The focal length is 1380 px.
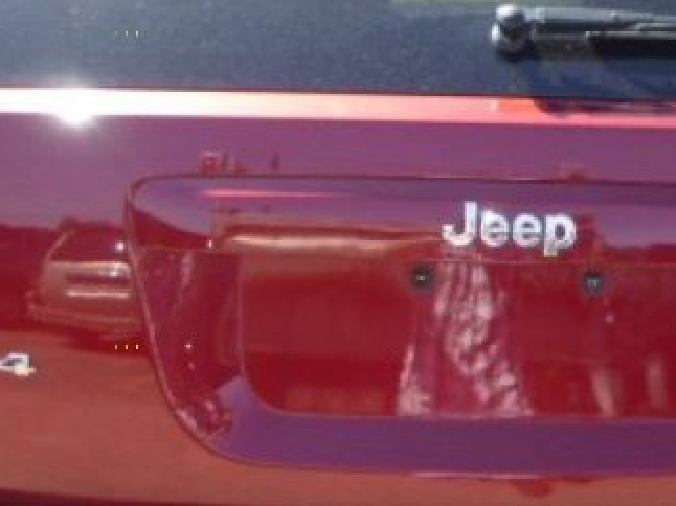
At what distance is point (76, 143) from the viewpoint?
189cm

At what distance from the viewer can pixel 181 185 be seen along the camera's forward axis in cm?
186

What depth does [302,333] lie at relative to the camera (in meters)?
1.86

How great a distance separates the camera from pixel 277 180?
72.5 inches

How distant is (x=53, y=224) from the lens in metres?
1.90

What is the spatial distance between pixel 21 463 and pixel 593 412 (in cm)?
78

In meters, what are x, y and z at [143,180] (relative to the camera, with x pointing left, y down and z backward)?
(0.25, -0.10, -1.87)

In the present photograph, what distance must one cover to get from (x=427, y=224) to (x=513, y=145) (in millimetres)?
155

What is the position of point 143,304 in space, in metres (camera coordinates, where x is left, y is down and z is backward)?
(0.25, 0.07, -1.89)

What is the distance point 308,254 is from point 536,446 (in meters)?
0.40

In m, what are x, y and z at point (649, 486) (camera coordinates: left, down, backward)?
(-0.42, 0.32, -1.84)

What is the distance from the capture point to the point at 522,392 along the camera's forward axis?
6.06 feet

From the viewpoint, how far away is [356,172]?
183 cm

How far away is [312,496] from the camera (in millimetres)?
1879

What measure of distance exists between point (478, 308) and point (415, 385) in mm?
135

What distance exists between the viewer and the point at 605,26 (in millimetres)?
1912

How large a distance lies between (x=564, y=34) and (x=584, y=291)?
1.21ft

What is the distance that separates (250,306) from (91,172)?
27 cm
